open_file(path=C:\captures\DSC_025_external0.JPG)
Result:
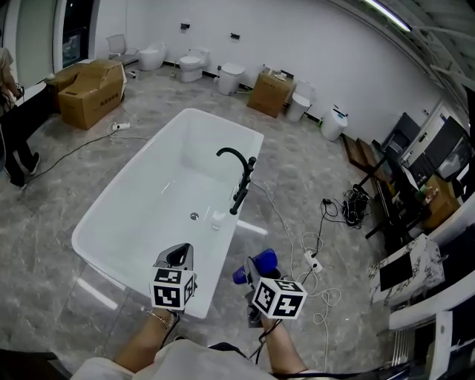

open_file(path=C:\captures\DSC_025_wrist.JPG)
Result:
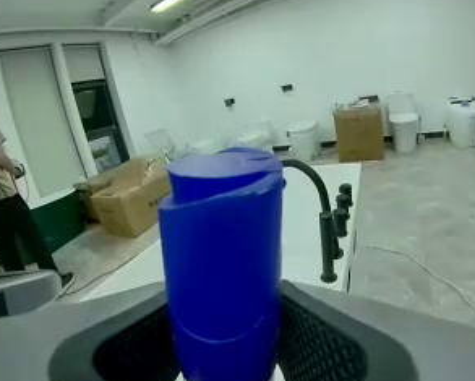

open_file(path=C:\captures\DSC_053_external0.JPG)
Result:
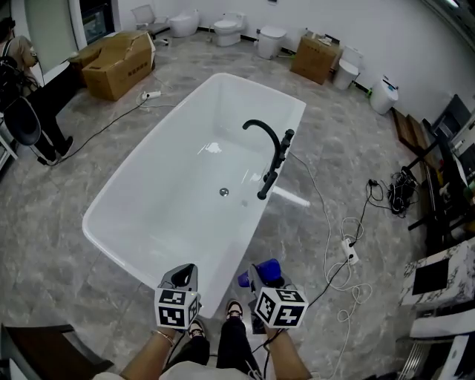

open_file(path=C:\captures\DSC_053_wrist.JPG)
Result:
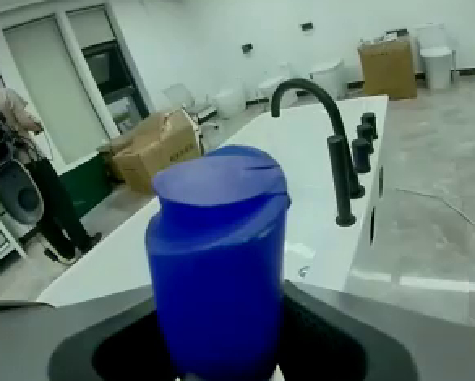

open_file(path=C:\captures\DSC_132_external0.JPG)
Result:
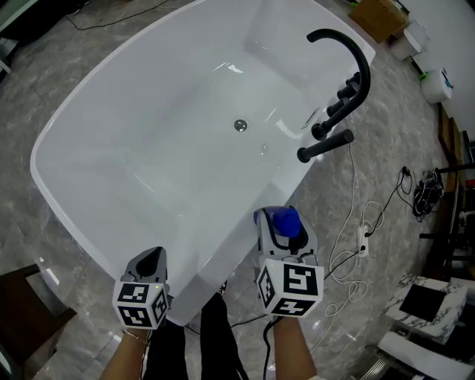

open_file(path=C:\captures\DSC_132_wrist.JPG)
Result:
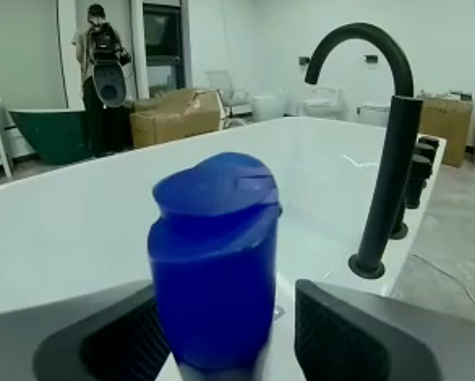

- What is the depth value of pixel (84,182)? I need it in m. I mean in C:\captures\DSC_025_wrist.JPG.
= 2.67
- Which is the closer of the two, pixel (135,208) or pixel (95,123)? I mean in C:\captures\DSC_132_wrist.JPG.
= pixel (135,208)
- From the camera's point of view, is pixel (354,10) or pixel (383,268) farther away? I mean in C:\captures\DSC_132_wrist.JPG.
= pixel (354,10)
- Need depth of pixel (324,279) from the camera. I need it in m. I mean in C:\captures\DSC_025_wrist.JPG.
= 0.56
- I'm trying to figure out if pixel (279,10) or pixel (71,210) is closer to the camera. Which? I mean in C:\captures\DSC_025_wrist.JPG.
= pixel (71,210)
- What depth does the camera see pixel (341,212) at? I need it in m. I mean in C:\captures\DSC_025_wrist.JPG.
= 0.69
